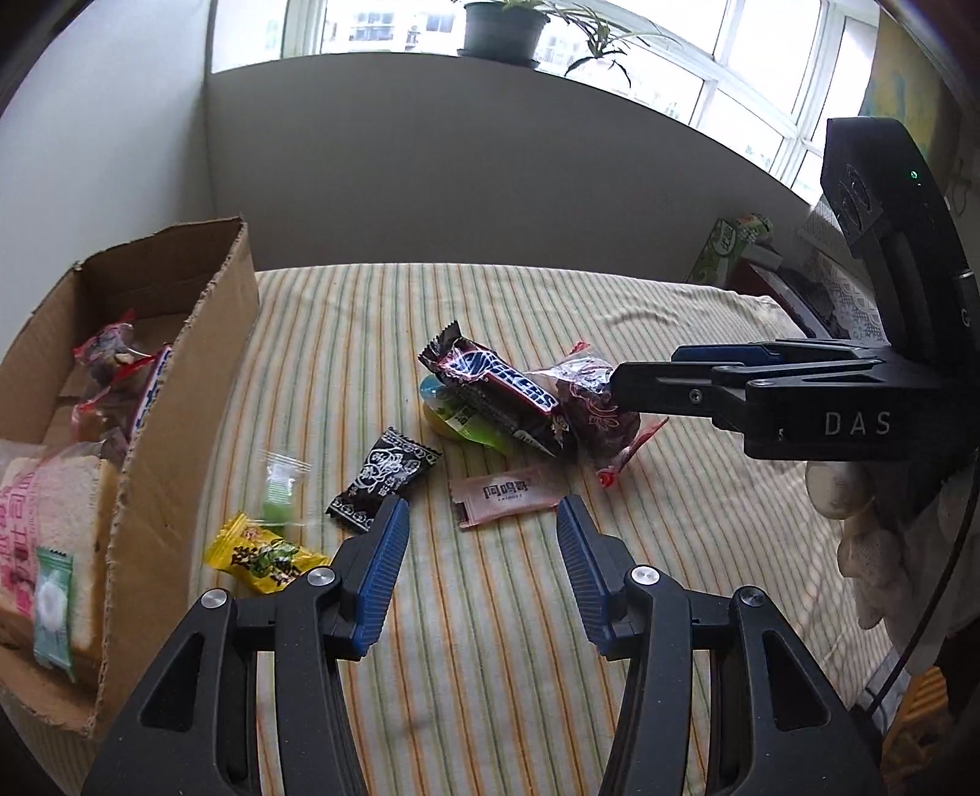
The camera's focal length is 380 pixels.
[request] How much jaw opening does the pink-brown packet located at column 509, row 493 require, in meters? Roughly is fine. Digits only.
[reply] 0.02
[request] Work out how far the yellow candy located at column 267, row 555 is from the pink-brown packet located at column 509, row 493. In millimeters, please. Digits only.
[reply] 103
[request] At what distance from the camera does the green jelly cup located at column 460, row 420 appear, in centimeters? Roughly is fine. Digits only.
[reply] 16
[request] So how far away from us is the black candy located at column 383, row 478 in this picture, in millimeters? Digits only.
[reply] 148
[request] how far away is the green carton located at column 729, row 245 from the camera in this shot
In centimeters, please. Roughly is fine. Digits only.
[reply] 71
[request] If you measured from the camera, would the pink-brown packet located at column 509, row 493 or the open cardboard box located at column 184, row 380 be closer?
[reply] open cardboard box
